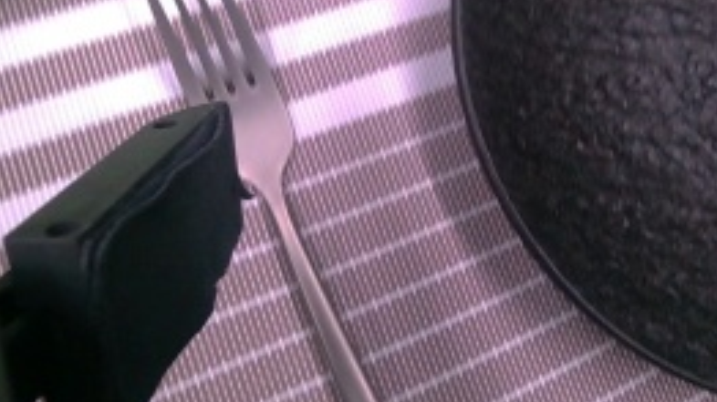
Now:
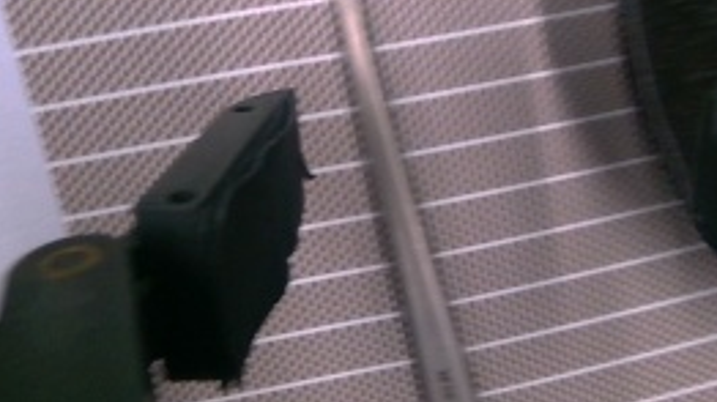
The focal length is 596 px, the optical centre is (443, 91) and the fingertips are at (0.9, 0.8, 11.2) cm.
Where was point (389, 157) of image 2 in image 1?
[329, 321]
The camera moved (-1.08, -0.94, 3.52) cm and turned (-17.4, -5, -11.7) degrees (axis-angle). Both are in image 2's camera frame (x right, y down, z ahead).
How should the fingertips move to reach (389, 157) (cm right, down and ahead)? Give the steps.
Match in image 1: (329, 321)
Lens distortion: small
Corrected for the turn = (329, 321) rotated by (17.4, 5, 11.7) degrees = (364, 109)
Parallax in y = 109 - 157 = -48 px
Pixels from centre = 109 - 91 = 18 px
Depth = (focal length * move down - pixels from centre * move ahead) / parallax = (596 * (-0.94) - 18 * 3.52) / (-48) = (-560.24 - 63.36) / (-48) = -623.6 / (-48) = 13.0 cm
Right of the camera = (x - centre x) * depth / focal length = (389 - 443) * 13.0 / 596 = -1.2 cm
Down from the camera = (y - centre y) * depth / focal length = (157 - 91) * 13.0 / 596 = 1.4 cm
Offset = (right, down, depth) - fingertips = (-1.2, 1.4, 13.0) - (0.9, 0.8, 11.2) = (-2.1, 0.6, 1.8) cm
If I closed now, would that point be between the fingertips? no
